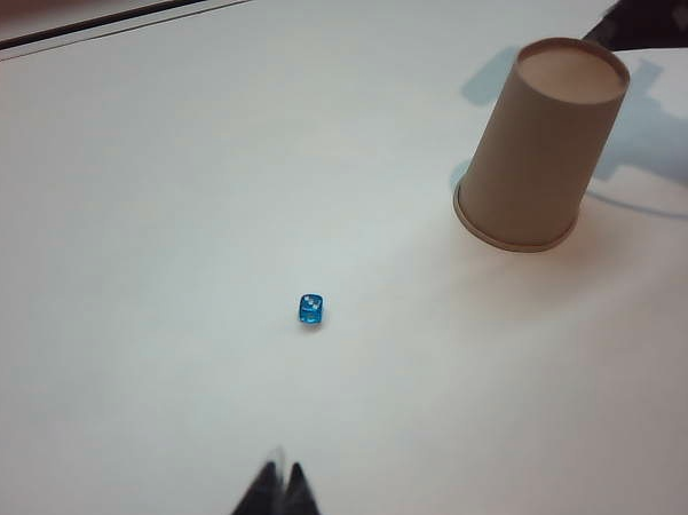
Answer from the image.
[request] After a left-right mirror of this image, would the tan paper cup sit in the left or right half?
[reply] left
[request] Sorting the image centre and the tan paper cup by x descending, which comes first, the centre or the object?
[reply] the object
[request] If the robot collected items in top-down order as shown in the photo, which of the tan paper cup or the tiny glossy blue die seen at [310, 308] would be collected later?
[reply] the tiny glossy blue die
